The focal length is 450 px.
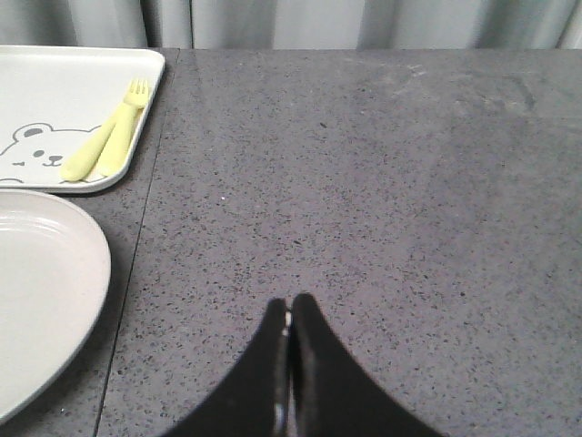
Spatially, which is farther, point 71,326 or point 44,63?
point 44,63

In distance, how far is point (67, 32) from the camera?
23.70 inches

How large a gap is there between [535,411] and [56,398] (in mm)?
282

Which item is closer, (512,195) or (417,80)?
(512,195)

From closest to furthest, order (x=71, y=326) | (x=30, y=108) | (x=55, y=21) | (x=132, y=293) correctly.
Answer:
(x=71, y=326)
(x=132, y=293)
(x=30, y=108)
(x=55, y=21)

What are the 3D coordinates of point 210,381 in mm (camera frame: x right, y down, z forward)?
(-47, 105, 273)

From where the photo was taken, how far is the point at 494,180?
431 millimetres

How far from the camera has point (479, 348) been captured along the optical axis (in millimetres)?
298

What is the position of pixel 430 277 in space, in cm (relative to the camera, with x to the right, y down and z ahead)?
(10.8, 5.2, 34.0)

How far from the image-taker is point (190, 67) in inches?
22.45

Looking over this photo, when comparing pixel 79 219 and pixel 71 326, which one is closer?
pixel 71 326

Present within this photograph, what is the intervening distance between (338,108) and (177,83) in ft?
0.640

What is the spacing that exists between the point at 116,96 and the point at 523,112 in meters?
0.466

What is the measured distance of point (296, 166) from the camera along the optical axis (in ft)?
1.421

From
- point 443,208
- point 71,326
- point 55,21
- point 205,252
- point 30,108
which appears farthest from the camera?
point 55,21

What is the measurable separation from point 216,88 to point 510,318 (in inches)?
15.43

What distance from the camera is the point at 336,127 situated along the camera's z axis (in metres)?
0.487

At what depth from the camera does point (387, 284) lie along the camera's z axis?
33.3cm

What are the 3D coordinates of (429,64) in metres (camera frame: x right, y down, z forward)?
(0.192, -0.195, 0.613)

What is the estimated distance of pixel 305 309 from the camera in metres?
0.104

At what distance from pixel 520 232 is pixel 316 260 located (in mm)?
178

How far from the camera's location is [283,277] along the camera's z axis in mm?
333

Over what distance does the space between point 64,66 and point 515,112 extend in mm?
537
